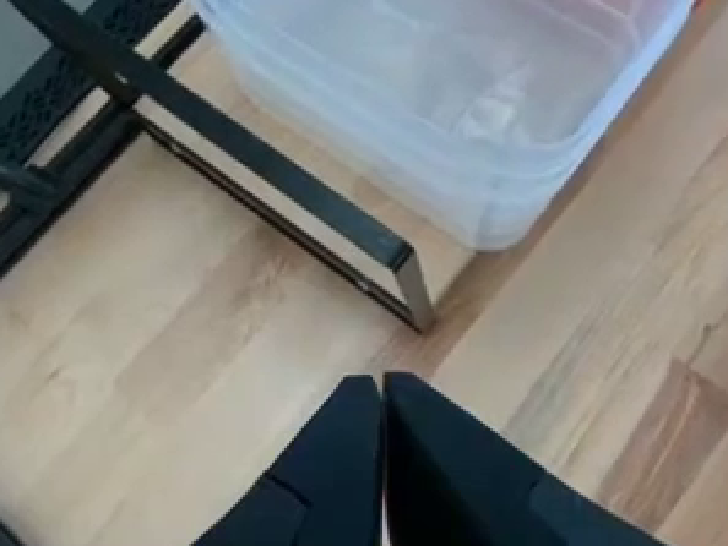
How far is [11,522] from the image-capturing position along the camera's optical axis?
0.409 metres

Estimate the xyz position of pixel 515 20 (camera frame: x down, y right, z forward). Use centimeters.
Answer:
(-13.9, 8.3, 44.3)

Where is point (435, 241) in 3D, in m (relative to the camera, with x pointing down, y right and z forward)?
(-0.016, 0.035, 0.406)

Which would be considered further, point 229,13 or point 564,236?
point 564,236

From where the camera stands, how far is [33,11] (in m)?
0.305

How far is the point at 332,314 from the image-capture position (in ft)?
1.450

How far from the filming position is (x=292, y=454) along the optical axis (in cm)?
7.9

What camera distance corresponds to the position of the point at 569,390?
16.80 inches

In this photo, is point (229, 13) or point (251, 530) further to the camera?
point (229, 13)

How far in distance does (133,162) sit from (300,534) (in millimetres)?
441

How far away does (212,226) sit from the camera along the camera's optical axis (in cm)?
46.0

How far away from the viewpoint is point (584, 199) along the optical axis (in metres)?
0.460

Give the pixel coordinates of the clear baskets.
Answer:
[466, 20]

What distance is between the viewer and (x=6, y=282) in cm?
45.1

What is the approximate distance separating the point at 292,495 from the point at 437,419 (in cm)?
2.5

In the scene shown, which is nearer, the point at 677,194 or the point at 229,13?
the point at 229,13

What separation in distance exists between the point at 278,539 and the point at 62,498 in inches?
15.58

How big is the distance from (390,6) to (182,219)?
0.559ft
